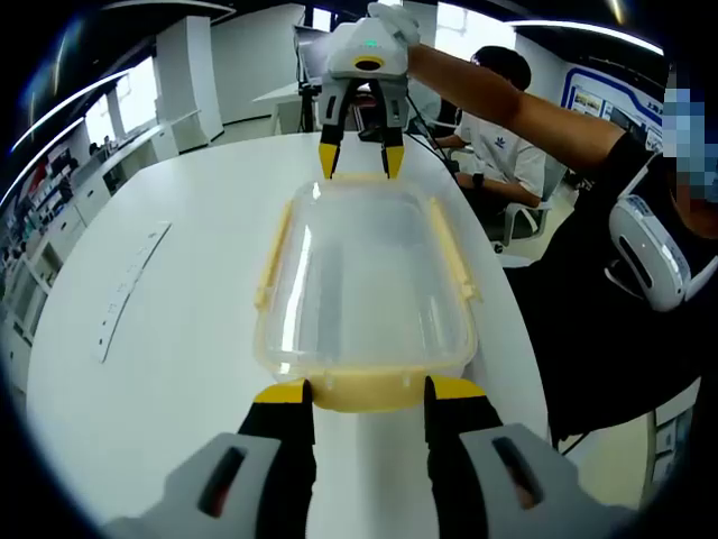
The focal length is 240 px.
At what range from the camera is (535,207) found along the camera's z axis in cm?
68.6

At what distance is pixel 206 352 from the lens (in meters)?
0.198

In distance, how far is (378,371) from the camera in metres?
0.108

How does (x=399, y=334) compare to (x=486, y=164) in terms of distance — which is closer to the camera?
(x=399, y=334)

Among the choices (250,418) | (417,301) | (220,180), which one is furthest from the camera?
(220,180)

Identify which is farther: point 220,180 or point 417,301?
point 220,180

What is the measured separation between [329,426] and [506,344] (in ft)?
0.649

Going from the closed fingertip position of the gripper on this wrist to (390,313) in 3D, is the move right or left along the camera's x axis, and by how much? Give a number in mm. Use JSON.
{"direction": "right", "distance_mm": 26}

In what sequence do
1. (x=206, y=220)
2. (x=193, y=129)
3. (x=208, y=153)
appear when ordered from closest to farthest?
(x=206, y=220) → (x=208, y=153) → (x=193, y=129)

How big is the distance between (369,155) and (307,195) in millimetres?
332

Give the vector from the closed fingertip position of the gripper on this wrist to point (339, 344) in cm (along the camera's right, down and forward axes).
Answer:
(-1.9, 1.3, 6.8)

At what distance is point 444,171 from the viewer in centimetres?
47.0

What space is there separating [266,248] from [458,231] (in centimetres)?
27.5

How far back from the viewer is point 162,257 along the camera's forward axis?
0.922 ft

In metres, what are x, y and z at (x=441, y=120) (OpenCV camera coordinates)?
(0.559, -1.082, 1.427)

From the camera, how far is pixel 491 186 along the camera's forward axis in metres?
0.707

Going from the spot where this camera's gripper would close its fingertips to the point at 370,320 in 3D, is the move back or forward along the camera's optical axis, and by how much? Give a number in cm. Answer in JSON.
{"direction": "forward", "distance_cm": 8.4}

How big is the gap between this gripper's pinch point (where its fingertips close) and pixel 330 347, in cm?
7.3

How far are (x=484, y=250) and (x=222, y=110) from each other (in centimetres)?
485.9

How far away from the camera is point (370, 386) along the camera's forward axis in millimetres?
105

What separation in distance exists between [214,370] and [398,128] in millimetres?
314

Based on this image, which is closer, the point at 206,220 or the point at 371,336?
the point at 371,336

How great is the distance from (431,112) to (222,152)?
1415 mm

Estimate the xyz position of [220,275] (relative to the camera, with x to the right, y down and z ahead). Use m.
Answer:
(-0.186, 0.009, 0.264)

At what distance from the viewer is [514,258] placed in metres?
0.559

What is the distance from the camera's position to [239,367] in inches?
7.58

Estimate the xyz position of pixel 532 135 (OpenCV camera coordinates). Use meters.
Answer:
(0.273, -0.217, 0.268)
